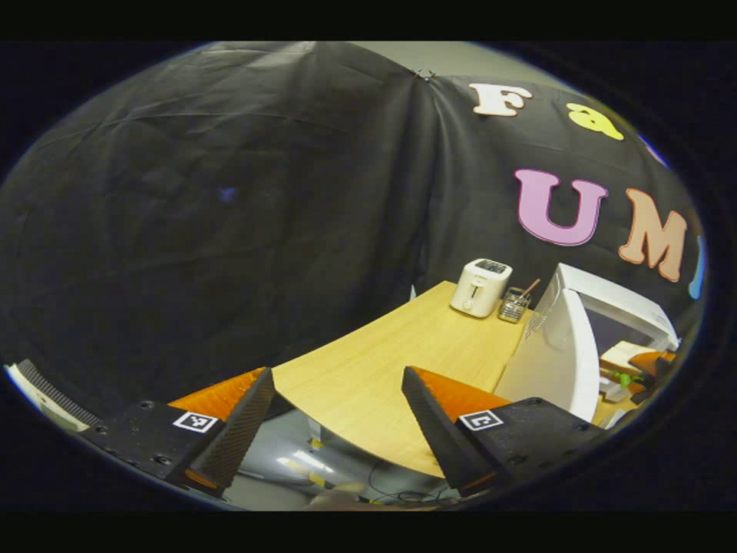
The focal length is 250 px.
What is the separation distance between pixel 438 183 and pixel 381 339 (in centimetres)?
69.9

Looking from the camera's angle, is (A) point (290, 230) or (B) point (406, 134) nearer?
(A) point (290, 230)

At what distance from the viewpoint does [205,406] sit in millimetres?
73

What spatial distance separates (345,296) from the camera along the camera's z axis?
76.8 centimetres

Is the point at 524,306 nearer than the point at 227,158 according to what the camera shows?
No

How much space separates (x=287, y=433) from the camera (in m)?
0.730

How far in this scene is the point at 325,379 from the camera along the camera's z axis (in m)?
0.396

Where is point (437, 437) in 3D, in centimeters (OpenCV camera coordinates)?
(3.2, 7.6, 8.0)

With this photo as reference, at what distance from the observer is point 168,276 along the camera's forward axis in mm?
388

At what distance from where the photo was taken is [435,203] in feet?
2.912

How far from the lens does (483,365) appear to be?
1.563 feet

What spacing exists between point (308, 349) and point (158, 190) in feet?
2.160

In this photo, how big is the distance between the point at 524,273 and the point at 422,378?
809 mm

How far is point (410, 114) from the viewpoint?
734mm

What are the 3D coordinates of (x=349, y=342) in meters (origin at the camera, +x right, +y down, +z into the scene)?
(-0.039, 0.162, 0.516)

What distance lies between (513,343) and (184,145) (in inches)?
37.50

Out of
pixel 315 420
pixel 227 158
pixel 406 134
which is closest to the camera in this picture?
pixel 315 420

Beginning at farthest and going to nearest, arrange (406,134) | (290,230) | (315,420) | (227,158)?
1. (406,134)
2. (290,230)
3. (227,158)
4. (315,420)

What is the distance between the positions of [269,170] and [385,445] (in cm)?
64.4

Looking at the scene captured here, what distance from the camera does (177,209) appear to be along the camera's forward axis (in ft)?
1.206

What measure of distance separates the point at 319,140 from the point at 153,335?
0.687 meters

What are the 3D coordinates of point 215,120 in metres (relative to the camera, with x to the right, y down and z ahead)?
(-0.314, -0.391, 0.351)

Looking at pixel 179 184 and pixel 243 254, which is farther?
pixel 243 254
